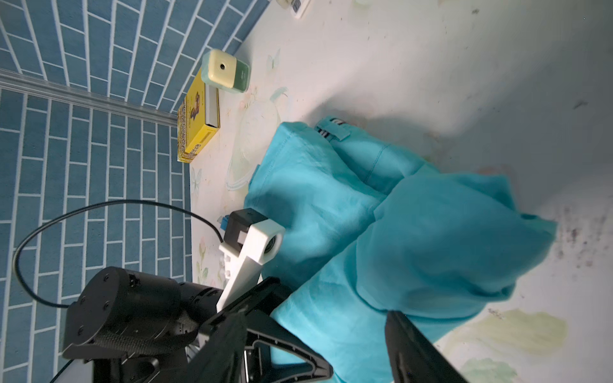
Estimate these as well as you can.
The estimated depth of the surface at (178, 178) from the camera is 0.787 m.
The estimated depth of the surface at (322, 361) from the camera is 0.159 m.
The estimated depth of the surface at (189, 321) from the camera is 0.216 m.
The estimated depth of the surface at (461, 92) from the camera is 0.188 m.
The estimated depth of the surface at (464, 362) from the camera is 0.181 m.
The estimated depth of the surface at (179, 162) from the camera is 0.801 m.
